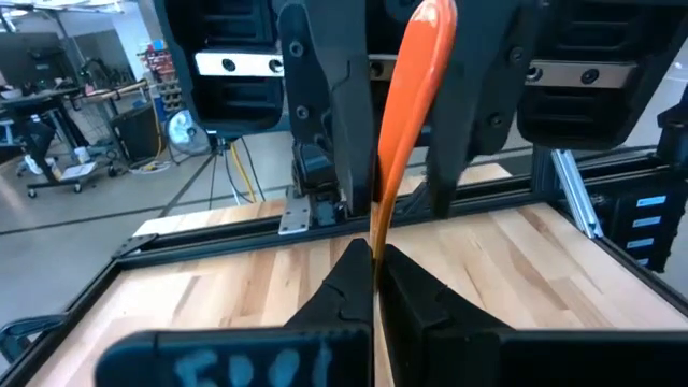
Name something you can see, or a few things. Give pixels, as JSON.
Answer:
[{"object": "orange handle", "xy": [406, 128]}]

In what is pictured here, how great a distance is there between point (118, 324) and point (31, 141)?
397.3cm

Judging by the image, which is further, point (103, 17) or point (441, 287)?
point (103, 17)

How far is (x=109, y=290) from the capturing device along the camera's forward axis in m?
0.530

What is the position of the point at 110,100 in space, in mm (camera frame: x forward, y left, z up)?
(3615, 2484, 1006)

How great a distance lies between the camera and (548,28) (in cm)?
13.2

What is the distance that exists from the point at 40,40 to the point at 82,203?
1.528m

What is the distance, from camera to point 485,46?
100 mm

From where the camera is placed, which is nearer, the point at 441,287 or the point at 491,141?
the point at 441,287

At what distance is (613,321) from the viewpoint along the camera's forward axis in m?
0.351

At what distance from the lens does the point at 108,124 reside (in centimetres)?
349.1

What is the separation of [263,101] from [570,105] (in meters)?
0.134

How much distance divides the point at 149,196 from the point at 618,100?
338.5 cm

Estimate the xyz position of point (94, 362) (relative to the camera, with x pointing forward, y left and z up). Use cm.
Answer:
(40.8, 30.0, -19.7)

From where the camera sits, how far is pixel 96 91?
3.515m

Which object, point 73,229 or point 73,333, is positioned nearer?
point 73,333

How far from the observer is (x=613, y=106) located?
0.463 feet

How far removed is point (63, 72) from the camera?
3.264 m
